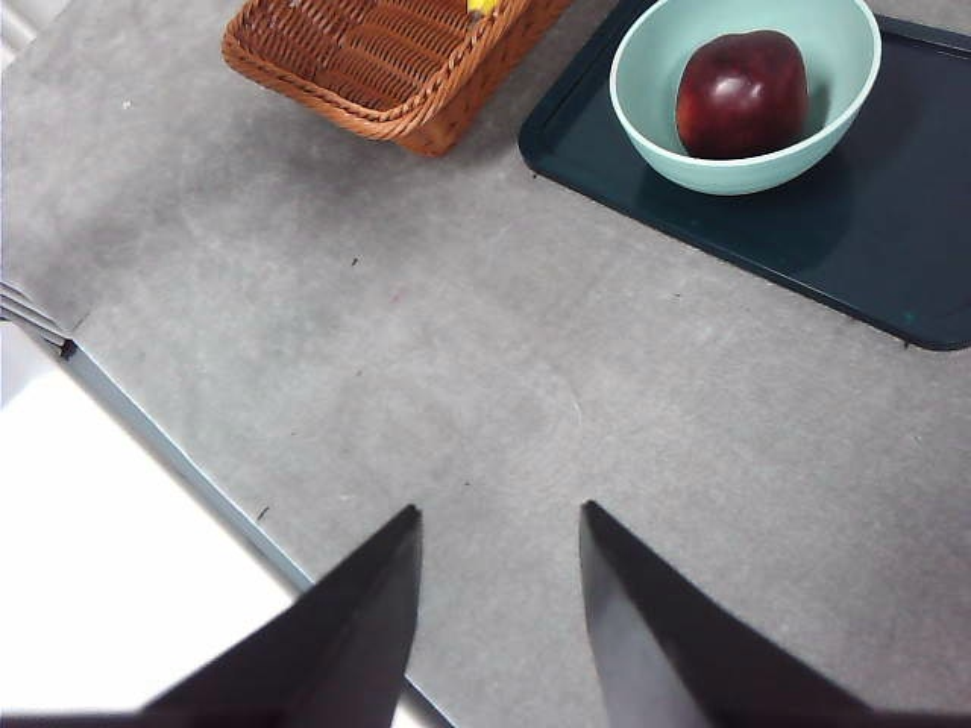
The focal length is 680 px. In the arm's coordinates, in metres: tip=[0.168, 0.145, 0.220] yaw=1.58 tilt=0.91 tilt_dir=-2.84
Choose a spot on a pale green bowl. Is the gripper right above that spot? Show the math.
Pale green bowl: pixel (739, 176)
Spot straight below the gripper: (658, 641)
Error right in the picture ≈ 0.062 m
Error up in the picture ≈ 0.186 m
Picture right, in the arm's axes = (cos(yaw), sin(yaw)) = (cos(1.58), sin(1.58)) = (-0.009, 1.000)
Picture up, in the arm's axes = (-sin(yaw), cos(yaw)) = (-1.000, -0.009)
Move = error right · picture right + error up · picture up = 0.062 · (-0.009, 1.000) + 0.186 · (-1.000, -0.009) = (-0.187, 0.060) m
Target = tip + move = (0.168, 0.145) + (-0.187, 0.060) = (-0.019, 0.205) m
Distance to move = √((-0.187)² + 0.060²) = 0.196 m
Lined up (within 0.02 m)? 0.196 ≥ 0.02, so no
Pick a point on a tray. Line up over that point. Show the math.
Tray: pixel (850, 228)
Spot straight below the gripper: (658, 641)
Error right in the picture ≈ 0.111 m
Error up in the picture ≈ 0.182 m
Picture right, in the arm's axes = (cos(yaw), sin(yaw)) = (cos(1.58), sin(1.58)) = (-0.009, 1.000)
Picture up, in the arm's axes = (-sin(yaw), cos(yaw)) = (-1.000, -0.009)
Move = error right · picture right + error up · picture up = 0.111 · (-0.009, 1.000) + 0.182 · (-1.000, -0.009) = (-0.183, 0.109) m
Target = tip + move = (0.168, 0.145) + (-0.183, 0.109) = (-0.015, 0.254) m
Distance to move = √((-0.183)² + 0.109²) = 0.213 m
Lined up already (within 0.02 m)? 0.213 ≥ 0.02, so no
